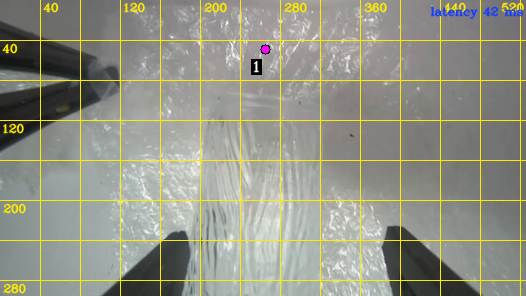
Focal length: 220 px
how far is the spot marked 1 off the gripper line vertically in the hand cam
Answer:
5.8 cm up in the wrist view.
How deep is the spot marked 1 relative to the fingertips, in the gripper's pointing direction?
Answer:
Close to 9.5 cm.
